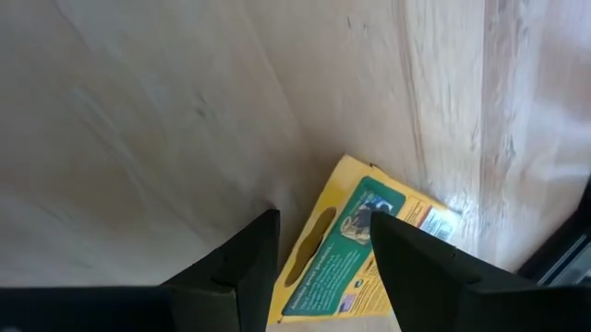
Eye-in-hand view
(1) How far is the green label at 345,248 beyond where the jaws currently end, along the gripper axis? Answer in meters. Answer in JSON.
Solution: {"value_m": 0.012}
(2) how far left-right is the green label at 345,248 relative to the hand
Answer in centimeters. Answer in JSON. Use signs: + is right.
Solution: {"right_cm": 1.0}
